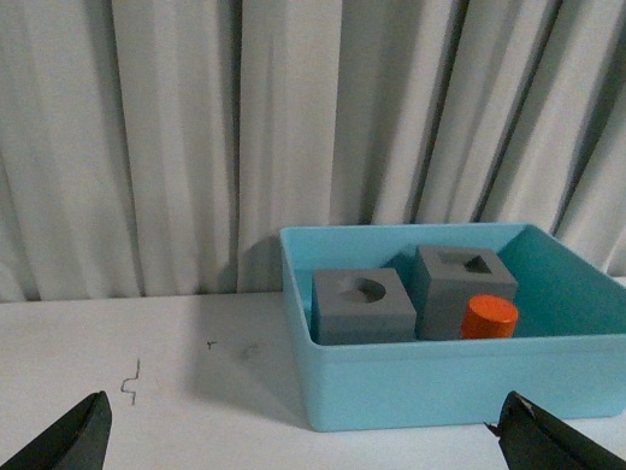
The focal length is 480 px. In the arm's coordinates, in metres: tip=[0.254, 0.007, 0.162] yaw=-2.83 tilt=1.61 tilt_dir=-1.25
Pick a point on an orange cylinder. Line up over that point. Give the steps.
Orange cylinder: at (490, 316)
Where the gripper would land: below the picture
Gap right in the picture: about 0.214 m
Gap up in the picture: about 0.300 m
Picture right, in the arm's axes = (cos(yaw), sin(yaw)) = (cos(-2.83), sin(-2.83)) = (-0.952, -0.307)
Picture up, in the arm's axes = (-sin(yaw), cos(yaw)) = (0.307, -0.952)
Move = gap right * picture right + gap up * picture up = 0.214 * (-0.952, -0.307) + 0.300 * (0.307, -0.952) = (-0.112, -0.351) m
Goal = tip + move = (0.254, 0.007) + (-0.112, -0.351) = (0.142, -0.344) m
Length of the move = sqrt((-0.112)^2 + (-0.351)^2) = 0.368 m
Lined up before the move (within 0.02 m)? 0.368 >= 0.02, so no
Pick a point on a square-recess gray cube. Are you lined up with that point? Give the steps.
Square-recess gray cube: at (362, 306)
Where the gripper would land: below the picture
Gap right in the picture: about 0.099 m
Gap up in the picture: about 0.315 m
Picture right, in the arm's axes = (cos(yaw), sin(yaw)) = (cos(-2.83), sin(-2.83)) = (-0.952, -0.307)
Picture up, in the arm's axes = (-sin(yaw), cos(yaw)) = (0.307, -0.952)
Move = gap right * picture right + gap up * picture up = 0.099 * (-0.952, -0.307) + 0.315 * (0.307, -0.952) = (0.002, -0.330) m
Goal = tip + move = (0.254, 0.007) + (0.002, -0.330) = (0.256, -0.323) m
Length of the move = sqrt(0.002^2 + (-0.330)^2) = 0.330 m
Lined up (within 0.02 m)? 0.330 >= 0.02, so no
